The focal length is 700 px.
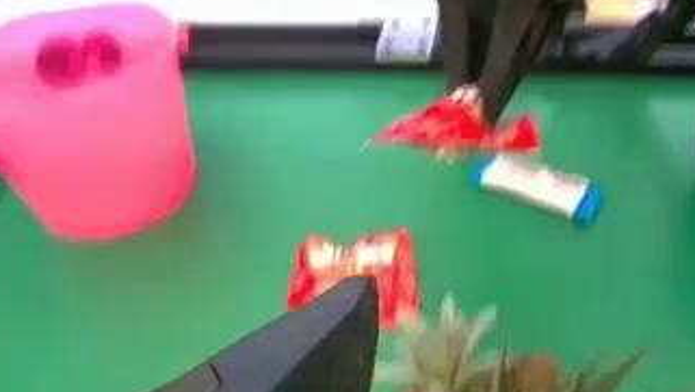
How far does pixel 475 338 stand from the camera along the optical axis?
292 mm

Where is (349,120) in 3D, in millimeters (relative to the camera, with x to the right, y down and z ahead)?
(4, -63, 588)

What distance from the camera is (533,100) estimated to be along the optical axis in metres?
0.58

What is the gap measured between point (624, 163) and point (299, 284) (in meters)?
0.26

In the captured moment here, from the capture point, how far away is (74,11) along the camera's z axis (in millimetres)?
544

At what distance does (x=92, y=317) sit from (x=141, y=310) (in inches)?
1.15

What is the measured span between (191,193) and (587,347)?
305mm

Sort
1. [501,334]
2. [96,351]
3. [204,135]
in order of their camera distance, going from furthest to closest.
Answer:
[204,135]
[96,351]
[501,334]

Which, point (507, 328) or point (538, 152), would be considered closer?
point (507, 328)

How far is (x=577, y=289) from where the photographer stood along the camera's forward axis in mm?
421

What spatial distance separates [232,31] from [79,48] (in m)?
0.17

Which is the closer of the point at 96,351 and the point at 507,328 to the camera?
the point at 507,328

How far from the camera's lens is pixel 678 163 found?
1.631 ft

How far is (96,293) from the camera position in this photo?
47.3cm

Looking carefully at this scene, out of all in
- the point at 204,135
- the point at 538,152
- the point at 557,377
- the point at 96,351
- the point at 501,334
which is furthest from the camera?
the point at 204,135

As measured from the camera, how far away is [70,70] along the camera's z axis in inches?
21.85

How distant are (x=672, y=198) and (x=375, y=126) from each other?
0.24 metres

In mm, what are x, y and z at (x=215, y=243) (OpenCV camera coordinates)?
(-86, 32, 494)

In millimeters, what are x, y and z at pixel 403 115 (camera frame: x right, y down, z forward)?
(48, -67, 584)

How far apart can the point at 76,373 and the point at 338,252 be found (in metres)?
0.16

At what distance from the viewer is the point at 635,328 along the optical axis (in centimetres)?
39.1

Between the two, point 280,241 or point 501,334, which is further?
point 280,241

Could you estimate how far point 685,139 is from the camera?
516 mm
